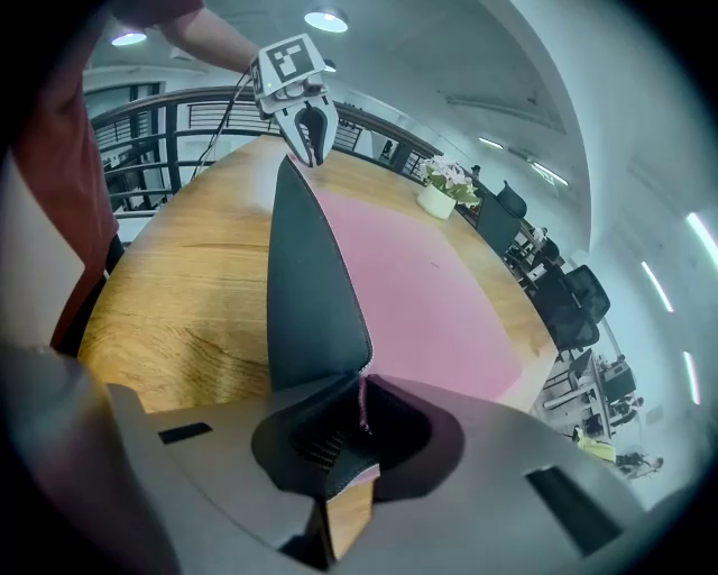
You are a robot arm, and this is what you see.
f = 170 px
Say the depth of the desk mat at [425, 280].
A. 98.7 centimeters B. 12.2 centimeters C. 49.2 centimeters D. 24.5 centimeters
D. 24.5 centimeters
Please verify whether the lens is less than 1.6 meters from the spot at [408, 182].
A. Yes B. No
A. Yes
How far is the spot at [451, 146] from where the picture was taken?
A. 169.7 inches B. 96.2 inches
A. 169.7 inches
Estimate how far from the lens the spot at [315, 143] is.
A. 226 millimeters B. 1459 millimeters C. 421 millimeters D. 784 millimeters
A. 226 millimeters
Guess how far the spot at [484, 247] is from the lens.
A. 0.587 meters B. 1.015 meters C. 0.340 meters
A. 0.587 meters
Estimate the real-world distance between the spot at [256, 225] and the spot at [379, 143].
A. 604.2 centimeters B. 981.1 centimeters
A. 604.2 centimeters
